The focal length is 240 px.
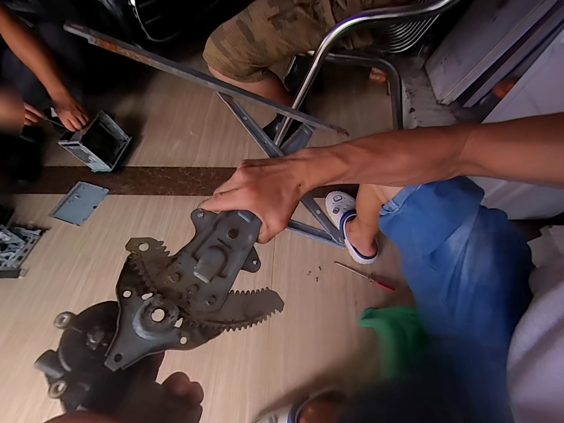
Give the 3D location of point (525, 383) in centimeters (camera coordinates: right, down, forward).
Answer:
(23.9, 16.8, 23.3)

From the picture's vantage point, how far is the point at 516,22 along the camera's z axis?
82.7 centimetres

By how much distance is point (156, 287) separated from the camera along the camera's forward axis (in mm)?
224

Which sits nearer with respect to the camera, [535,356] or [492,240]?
[535,356]

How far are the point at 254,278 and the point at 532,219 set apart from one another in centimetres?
96.5

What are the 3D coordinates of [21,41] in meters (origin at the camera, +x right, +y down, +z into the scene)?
(-0.803, -0.525, 0.733)

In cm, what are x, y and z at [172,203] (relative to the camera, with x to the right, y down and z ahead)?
(-43.7, -3.3, 94.6)

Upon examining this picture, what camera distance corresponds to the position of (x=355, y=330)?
0.737 m

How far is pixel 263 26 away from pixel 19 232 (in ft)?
3.636

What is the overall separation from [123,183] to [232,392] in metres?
0.890

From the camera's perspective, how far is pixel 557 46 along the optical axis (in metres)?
0.579

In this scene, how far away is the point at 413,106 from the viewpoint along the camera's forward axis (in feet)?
3.492

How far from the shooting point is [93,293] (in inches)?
30.72

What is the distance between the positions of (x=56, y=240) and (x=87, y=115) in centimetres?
47.8

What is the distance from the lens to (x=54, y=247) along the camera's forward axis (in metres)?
0.879

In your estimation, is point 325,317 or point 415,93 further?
point 415,93

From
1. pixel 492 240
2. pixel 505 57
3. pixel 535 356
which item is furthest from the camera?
pixel 505 57

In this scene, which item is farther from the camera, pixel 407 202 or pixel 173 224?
pixel 173 224

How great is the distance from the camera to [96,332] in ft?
0.657

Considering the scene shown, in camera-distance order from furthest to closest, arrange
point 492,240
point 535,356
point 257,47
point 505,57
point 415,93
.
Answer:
point 415,93, point 505,57, point 257,47, point 492,240, point 535,356

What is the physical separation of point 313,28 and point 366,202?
51.7cm

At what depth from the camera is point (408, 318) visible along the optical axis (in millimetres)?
552

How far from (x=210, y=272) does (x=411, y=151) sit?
0.290 meters
